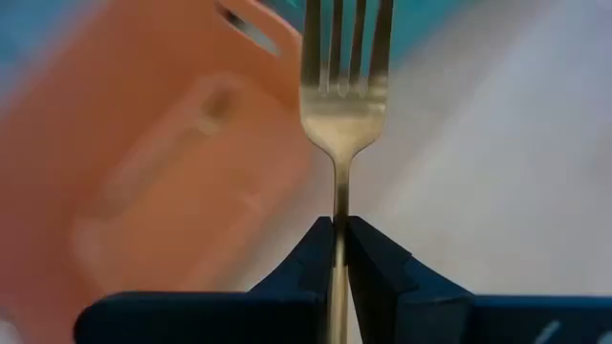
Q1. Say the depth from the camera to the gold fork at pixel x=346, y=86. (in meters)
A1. 0.101 meters, roughly.

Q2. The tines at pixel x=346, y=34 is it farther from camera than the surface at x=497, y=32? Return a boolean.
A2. false

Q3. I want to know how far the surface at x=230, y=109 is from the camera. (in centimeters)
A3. Its depth is about 28.6 centimeters.

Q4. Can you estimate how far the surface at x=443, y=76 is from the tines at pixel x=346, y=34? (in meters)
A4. About 0.197 meters, straight-line.

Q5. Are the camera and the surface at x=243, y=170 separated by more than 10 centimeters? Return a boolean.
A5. true

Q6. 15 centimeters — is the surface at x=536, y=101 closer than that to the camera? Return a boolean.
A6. false

